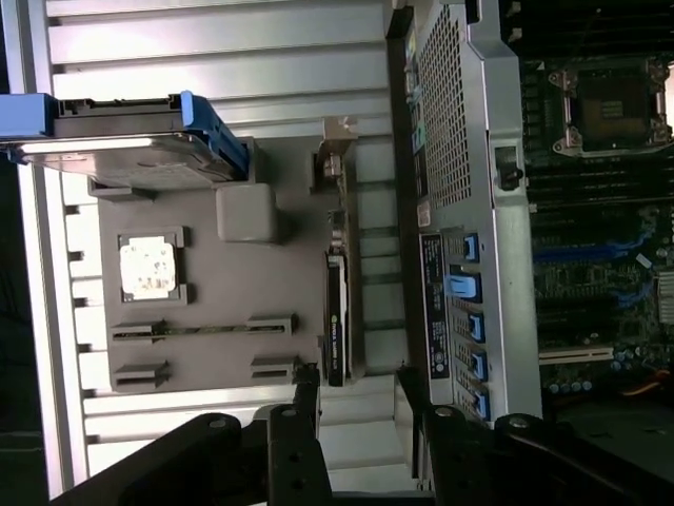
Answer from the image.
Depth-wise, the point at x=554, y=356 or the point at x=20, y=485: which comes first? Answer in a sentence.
In the comparison between the point at x=554, y=356 and the point at x=20, y=485, the closer to the camera is the point at x=554, y=356.

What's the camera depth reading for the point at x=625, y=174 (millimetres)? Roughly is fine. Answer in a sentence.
The point at x=625, y=174 sits 335 millimeters from the camera.

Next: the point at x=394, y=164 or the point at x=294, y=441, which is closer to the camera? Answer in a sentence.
Of the point at x=394, y=164 and the point at x=294, y=441, nearest the camera position is the point at x=294, y=441.

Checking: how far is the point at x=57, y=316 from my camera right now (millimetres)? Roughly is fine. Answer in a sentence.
From the lens, the point at x=57, y=316 is about 355 millimeters away.

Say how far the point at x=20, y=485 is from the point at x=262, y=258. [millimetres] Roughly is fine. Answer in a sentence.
A string stretched from the point at x=20, y=485 to the point at x=262, y=258 would measure 1355 millimeters.

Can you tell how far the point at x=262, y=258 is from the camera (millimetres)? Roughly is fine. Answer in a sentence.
In this image, the depth of the point at x=262, y=258 is roughly 349 millimeters.

